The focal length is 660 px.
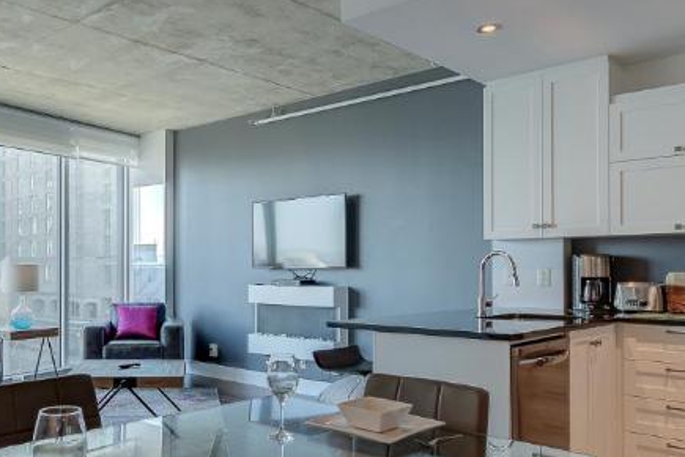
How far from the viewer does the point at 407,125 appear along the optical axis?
5.48 m

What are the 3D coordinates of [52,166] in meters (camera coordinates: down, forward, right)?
(-0.63, 6.37, -2.98)

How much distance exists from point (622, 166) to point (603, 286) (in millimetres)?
771

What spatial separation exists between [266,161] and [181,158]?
1235 mm

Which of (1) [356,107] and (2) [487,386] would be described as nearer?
(2) [487,386]

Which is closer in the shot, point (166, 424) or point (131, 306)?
point (166, 424)

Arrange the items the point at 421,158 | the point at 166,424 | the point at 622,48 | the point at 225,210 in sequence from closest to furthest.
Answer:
the point at 166,424 → the point at 622,48 → the point at 421,158 → the point at 225,210

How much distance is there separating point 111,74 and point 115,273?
2.68m

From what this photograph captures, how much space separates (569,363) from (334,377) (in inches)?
101

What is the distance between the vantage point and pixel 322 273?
5966mm

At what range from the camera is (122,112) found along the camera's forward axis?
247 inches

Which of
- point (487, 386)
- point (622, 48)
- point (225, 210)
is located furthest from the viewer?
point (225, 210)

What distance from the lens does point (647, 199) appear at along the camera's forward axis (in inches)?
154

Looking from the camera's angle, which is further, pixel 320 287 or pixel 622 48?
pixel 320 287

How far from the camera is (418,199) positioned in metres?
5.40

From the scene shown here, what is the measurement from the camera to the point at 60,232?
6402 millimetres

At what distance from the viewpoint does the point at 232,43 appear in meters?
4.52

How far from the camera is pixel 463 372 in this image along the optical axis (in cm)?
296

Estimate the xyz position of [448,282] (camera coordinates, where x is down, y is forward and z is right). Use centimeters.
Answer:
(43, 521, 77)

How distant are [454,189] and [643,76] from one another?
1.46 m

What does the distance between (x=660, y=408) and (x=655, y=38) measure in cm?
195

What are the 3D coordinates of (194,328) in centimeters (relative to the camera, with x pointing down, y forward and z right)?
(107, 678, -161)

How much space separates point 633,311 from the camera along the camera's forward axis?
4183mm
